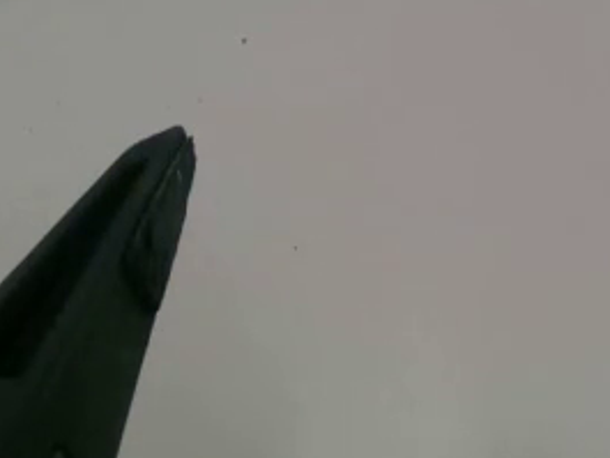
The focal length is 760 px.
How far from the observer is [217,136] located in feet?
1.218

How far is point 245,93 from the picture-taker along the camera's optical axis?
389 mm

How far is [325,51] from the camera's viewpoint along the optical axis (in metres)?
0.401

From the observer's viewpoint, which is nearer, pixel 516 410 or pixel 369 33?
pixel 516 410

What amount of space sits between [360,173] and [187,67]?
12.0cm

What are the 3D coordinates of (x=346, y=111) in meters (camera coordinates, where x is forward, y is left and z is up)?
(0.373, -0.021, 0.058)

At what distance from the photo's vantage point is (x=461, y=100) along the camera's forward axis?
36.9 cm

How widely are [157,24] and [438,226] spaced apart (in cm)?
21.0

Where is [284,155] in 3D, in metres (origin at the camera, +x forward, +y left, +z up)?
(0.359, 0.009, 0.035)

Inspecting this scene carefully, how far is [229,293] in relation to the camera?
0.318 metres

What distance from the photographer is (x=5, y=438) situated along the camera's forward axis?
2.93 inches

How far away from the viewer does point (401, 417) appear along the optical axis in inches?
10.89

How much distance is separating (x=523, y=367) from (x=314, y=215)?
11.2cm

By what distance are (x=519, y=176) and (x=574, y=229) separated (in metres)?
0.037

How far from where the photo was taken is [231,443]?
28.1 centimetres

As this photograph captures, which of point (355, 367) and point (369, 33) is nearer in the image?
point (355, 367)

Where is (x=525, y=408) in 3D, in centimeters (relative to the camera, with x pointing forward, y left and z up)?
(27.1, -8.0, -6.6)

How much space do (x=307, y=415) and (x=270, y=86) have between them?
0.177 metres

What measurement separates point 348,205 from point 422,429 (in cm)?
10.6

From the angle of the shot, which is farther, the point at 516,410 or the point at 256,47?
the point at 256,47

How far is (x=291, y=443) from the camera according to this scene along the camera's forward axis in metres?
0.277
